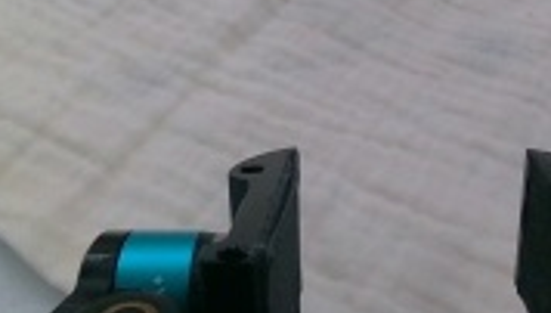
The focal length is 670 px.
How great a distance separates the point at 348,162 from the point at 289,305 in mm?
84

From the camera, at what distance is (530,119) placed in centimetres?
17.7

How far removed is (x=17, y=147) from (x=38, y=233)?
0.089 ft

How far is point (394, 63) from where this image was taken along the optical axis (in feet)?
0.624

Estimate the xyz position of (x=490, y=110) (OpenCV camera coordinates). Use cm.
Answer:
(5.9, -1.3, 17.9)

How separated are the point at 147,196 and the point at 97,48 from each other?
0.054m

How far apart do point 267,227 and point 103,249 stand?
0.021 meters

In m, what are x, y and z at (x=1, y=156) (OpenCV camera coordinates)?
(-0.066, 0.000, 0.171)

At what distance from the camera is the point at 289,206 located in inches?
3.57

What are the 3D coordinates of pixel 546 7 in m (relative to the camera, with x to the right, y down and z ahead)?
(0.086, -0.047, 0.206)

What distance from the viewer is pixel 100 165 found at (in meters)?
0.169

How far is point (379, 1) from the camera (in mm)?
208

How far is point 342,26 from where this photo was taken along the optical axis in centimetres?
20.0

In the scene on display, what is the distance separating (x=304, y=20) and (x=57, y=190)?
0.283ft

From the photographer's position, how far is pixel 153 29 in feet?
0.654

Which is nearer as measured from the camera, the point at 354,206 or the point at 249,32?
the point at 354,206

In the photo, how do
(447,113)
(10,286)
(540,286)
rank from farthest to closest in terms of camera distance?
(447,113), (10,286), (540,286)

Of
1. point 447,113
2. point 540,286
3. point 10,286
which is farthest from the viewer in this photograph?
point 447,113

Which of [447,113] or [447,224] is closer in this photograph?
[447,224]

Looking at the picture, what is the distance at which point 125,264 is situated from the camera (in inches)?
3.25

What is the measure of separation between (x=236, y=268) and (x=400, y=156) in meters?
0.104

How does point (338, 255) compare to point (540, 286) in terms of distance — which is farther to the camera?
point (338, 255)

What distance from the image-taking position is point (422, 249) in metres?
0.153
